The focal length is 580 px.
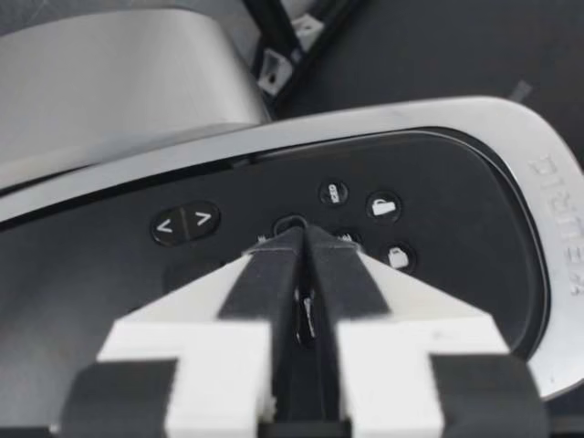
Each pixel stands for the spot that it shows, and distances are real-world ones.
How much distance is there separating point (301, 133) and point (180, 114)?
4.6cm

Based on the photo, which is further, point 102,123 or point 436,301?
point 102,123

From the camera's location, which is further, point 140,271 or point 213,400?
point 140,271

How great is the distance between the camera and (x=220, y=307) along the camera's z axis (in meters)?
0.074

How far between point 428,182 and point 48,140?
0.413 ft

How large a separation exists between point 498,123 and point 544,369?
7.5 centimetres

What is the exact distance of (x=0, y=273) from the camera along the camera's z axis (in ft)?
0.584

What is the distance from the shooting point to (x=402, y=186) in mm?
174

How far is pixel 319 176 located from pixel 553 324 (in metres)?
0.080

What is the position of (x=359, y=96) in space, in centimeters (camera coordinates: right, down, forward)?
(4.3, -10.4, 50.7)

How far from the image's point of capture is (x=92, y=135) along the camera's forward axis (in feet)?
0.641

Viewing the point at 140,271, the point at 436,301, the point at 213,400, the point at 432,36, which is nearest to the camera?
the point at 213,400

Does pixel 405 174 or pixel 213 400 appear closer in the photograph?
pixel 213 400

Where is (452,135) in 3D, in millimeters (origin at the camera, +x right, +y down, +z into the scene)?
(44, -25, 180)

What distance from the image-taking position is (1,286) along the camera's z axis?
0.177 metres

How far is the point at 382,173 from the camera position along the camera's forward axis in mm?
175

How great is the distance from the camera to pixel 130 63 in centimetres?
20.7

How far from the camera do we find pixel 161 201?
17.7 centimetres

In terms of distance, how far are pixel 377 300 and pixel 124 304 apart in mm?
115

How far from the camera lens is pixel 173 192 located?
177mm

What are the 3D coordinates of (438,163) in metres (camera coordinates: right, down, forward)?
(0.039, -0.016, 0.176)

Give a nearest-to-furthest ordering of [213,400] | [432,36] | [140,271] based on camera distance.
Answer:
[213,400] < [140,271] < [432,36]

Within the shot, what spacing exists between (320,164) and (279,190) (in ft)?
0.048
